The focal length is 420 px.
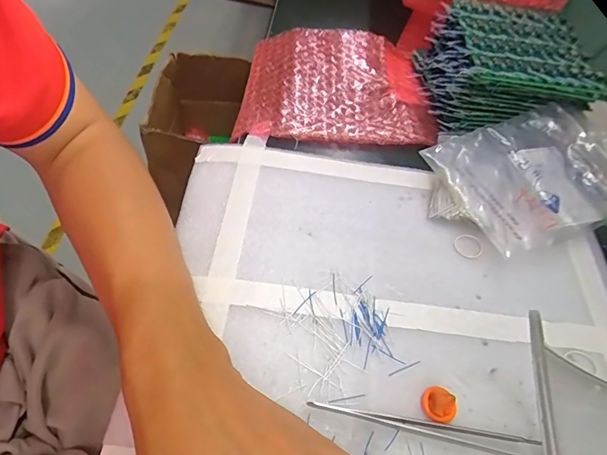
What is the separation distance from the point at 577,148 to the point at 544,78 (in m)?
0.067

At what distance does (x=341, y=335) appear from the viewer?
275mm

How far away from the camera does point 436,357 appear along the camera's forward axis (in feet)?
0.901

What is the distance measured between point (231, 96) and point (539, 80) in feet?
2.483

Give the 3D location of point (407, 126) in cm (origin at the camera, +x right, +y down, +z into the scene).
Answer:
(10.3, -10.1, 42.5)

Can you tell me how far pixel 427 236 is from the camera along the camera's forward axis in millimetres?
338

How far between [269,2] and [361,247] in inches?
85.71

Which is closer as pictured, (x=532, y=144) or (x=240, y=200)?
(x=240, y=200)

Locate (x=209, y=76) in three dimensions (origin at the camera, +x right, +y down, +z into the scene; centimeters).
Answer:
(-21.8, -34.6, 96.4)

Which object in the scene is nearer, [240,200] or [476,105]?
[240,200]

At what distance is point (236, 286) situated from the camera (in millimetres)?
287

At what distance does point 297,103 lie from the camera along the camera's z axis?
42.2 cm

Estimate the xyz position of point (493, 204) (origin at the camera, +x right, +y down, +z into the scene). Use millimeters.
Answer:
(149, -18, 337)

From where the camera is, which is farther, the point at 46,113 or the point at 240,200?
the point at 240,200

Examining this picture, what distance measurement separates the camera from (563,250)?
0.331 meters

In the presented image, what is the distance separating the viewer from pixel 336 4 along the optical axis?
630 millimetres

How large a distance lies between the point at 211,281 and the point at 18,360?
8.01 inches

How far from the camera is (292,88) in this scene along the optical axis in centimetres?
43.3

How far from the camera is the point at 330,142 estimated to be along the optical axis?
0.405m

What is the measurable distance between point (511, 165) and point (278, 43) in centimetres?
27.7

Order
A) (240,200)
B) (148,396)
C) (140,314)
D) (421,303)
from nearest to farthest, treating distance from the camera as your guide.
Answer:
(148,396) → (140,314) → (421,303) → (240,200)

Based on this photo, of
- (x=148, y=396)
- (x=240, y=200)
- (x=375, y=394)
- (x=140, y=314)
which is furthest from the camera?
(x=240, y=200)

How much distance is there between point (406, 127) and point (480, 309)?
0.200 metres
